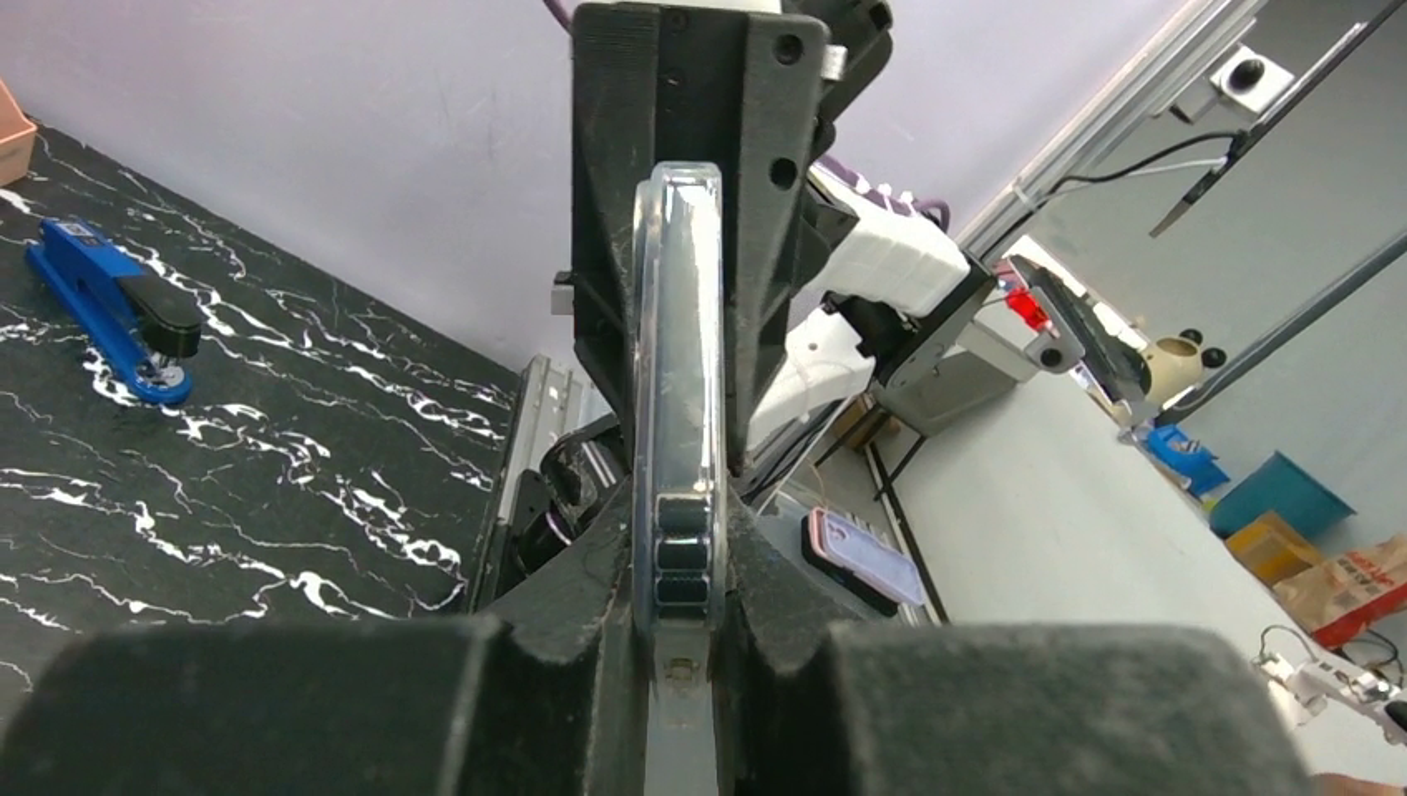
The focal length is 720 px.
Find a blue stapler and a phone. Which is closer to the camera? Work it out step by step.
Blue stapler: at (116, 315), depth ≈ 48.1 cm
Phone: at (677, 332), depth ≈ 9.5 cm
Comparison: 9.5 < 48.1
Closer to the camera: phone
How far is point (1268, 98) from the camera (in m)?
0.591
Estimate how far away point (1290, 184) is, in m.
2.500
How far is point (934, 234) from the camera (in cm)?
50.1
